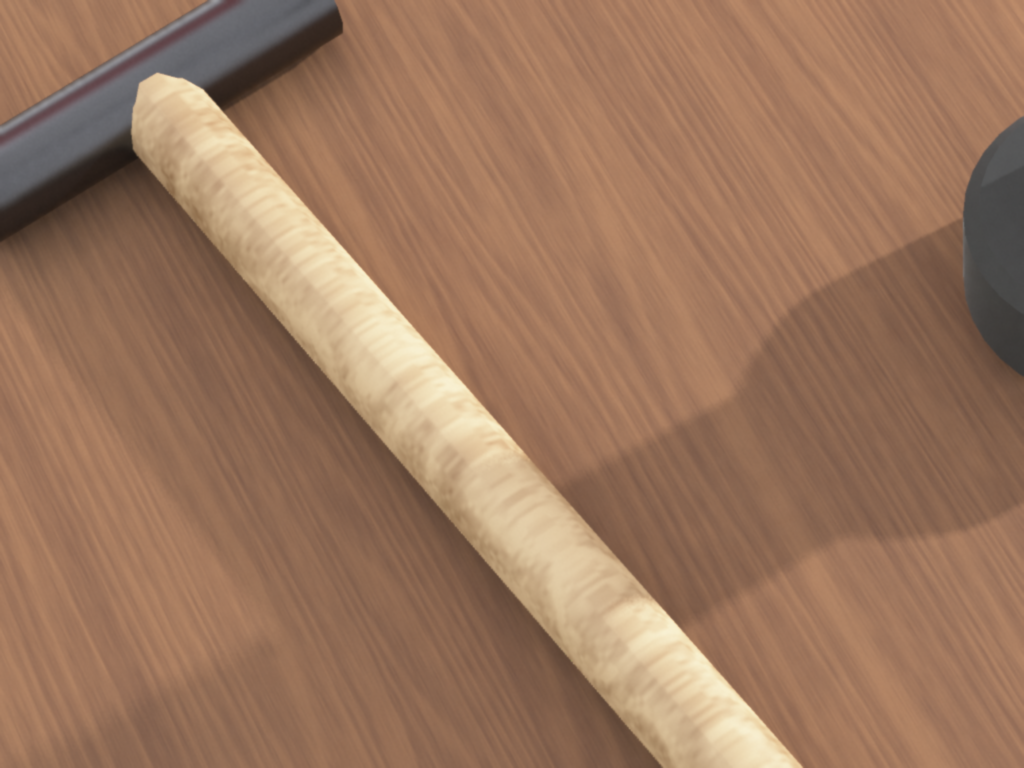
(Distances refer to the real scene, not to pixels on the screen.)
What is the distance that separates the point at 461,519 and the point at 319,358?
0.063 meters

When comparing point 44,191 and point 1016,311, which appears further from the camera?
point 44,191

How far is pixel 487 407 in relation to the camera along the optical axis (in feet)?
3.191

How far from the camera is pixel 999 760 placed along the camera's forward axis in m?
0.902

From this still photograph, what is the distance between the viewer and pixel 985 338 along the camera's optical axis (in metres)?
0.962

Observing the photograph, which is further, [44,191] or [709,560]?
[44,191]

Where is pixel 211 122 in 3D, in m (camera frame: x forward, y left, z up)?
(1.003, 0.079, 0.069)

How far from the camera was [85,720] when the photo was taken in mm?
933

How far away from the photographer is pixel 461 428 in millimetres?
939

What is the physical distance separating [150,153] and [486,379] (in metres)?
0.110

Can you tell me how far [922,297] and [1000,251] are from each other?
4.2cm

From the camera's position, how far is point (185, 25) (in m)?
1.019

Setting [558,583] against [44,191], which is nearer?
[558,583]

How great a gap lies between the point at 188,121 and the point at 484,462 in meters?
0.136

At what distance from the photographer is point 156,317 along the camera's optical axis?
39.33 inches

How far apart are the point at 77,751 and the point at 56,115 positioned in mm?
178

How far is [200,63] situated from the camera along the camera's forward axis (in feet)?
3.329

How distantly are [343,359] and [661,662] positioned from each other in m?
0.122

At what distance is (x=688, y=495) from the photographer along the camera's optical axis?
95.2cm

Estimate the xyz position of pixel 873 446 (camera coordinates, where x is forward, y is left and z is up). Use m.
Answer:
(0.954, -0.090, -0.016)

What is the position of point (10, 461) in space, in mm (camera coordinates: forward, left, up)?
(978, 128, -20)
